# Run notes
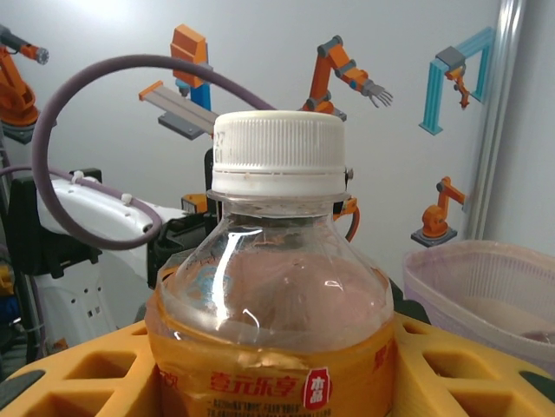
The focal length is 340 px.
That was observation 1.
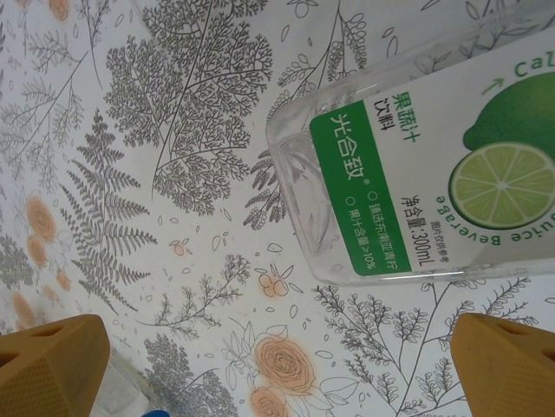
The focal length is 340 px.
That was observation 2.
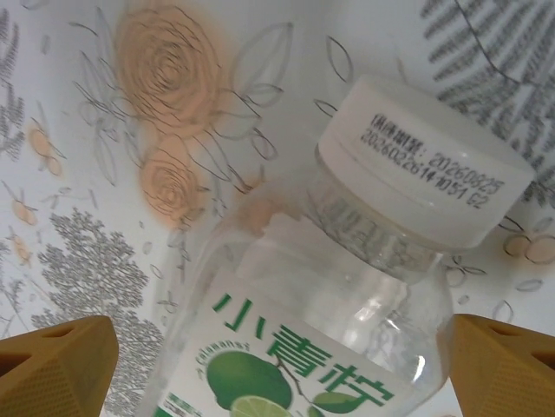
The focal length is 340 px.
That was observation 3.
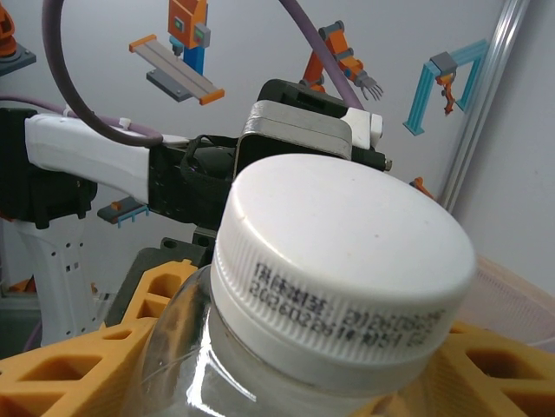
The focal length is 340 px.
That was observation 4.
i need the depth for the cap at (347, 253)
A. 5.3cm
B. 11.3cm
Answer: A
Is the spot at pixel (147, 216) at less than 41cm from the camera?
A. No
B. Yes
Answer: A
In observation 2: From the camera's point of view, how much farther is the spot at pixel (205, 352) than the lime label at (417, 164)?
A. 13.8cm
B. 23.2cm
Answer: A
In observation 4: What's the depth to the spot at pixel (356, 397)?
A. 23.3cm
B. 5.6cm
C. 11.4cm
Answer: B
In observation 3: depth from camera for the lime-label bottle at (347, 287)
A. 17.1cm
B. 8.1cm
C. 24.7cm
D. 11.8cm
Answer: B
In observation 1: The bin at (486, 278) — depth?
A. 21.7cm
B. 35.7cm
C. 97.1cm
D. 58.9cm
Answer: D
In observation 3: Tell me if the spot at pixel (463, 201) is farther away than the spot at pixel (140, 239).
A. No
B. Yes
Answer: A
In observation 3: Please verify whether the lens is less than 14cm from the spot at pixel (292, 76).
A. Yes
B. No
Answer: A
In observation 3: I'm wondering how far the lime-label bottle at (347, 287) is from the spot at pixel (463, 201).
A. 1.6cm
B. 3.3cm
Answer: B
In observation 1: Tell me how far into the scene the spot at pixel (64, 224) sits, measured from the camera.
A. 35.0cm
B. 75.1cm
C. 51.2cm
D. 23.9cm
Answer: A
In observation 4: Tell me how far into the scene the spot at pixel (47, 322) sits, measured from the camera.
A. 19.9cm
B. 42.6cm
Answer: B
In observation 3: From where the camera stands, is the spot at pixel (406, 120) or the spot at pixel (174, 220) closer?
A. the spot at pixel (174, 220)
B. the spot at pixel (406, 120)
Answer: B
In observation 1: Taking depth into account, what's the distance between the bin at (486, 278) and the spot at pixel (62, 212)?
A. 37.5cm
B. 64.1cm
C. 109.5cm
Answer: B
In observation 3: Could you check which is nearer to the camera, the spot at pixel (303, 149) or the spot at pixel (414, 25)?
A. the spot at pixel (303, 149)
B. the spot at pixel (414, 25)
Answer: B
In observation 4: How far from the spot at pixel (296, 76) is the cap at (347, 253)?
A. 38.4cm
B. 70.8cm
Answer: B
